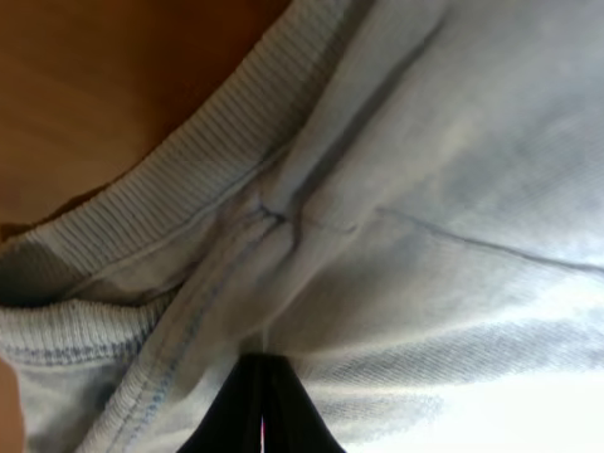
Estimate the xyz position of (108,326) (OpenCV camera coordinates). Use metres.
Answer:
(-0.040, 0.021, 0.081)

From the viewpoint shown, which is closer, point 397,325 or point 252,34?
point 252,34

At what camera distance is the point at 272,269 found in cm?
8.0

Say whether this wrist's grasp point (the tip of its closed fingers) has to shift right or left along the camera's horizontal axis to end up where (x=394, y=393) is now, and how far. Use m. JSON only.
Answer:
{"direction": "right", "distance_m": 0.032}

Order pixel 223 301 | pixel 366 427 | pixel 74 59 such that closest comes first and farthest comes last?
1. pixel 74 59
2. pixel 223 301
3. pixel 366 427

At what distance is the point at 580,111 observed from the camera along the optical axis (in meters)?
0.072

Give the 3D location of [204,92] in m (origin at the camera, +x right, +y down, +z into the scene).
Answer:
(-0.015, -0.021, 0.063)

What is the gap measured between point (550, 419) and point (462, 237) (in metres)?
0.070

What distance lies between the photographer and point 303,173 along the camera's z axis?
0.072 metres

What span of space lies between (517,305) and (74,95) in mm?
95

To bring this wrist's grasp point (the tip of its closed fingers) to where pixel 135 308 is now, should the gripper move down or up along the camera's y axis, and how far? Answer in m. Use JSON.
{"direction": "up", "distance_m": 0.017}

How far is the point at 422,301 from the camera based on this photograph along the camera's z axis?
0.290ft

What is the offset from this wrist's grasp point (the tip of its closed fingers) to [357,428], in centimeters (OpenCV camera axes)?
(2.4, 1.9, 1.4)

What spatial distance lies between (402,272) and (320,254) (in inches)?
0.70

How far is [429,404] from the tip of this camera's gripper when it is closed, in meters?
0.045

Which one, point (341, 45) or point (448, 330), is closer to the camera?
point (341, 45)

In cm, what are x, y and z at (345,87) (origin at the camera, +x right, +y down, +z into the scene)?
(0.7, -2.2, 6.7)

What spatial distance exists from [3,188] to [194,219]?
0.034 m

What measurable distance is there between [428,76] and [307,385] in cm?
7.1

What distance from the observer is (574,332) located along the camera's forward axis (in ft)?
0.320

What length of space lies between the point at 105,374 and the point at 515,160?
9.4 centimetres

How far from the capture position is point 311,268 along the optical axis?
3.22 inches

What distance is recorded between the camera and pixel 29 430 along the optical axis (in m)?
0.098

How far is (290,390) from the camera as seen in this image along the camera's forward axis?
7.3 cm

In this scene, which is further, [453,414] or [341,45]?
[453,414]

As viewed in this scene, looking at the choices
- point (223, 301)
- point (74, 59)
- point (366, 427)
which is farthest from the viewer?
point (366, 427)

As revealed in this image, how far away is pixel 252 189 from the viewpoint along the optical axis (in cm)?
7.3
